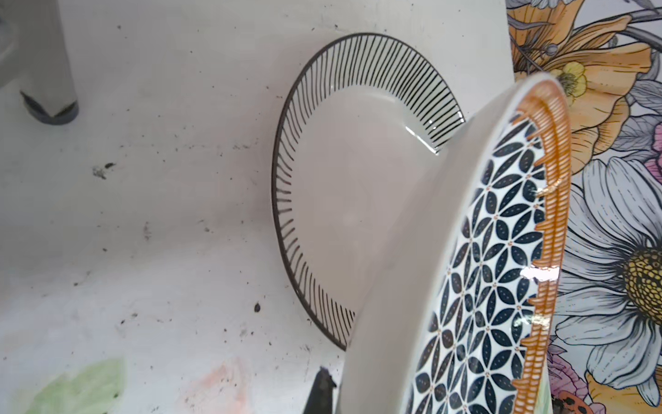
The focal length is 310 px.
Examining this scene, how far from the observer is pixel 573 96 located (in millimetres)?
432

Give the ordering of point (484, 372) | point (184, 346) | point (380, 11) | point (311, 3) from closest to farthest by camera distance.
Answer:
point (184, 346), point (484, 372), point (311, 3), point (380, 11)

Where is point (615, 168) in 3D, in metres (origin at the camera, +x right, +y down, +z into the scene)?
(0.392, -0.050, 0.405)

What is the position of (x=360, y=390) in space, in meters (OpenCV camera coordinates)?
(0.006, 0.035, 0.063)

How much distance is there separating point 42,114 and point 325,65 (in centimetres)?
14.1

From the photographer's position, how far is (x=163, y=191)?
160mm

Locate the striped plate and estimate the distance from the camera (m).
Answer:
[347,195], 0.229 m

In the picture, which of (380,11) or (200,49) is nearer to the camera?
(200,49)

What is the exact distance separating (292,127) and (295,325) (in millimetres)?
118

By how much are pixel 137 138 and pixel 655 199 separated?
0.560m

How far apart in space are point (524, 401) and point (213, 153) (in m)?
0.230

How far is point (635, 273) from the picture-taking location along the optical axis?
0.398 meters

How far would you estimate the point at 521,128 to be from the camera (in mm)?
137

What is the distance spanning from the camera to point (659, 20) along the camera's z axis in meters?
0.361

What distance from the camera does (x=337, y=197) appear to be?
0.734 feet

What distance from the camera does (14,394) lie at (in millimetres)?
125

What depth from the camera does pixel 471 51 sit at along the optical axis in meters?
0.361

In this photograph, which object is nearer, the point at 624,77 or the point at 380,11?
the point at 380,11
